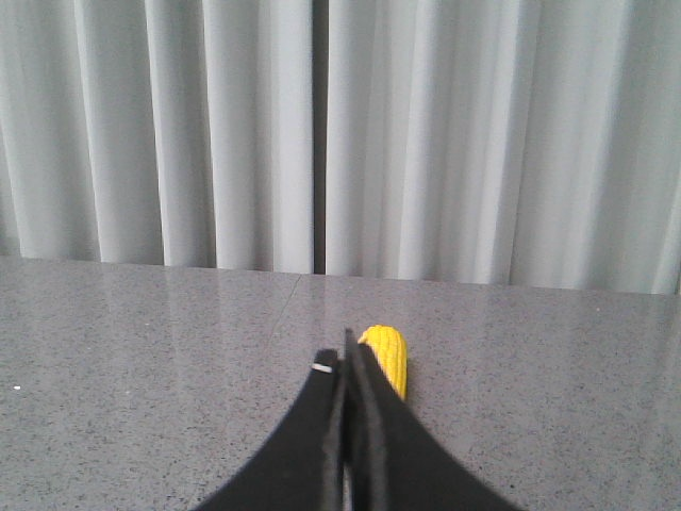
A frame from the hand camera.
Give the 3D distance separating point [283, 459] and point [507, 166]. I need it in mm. 715
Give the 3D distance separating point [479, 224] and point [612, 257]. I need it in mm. 205
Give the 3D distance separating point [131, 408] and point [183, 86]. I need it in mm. 478
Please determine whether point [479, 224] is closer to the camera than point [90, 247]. Yep.
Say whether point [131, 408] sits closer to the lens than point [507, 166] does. Yep.
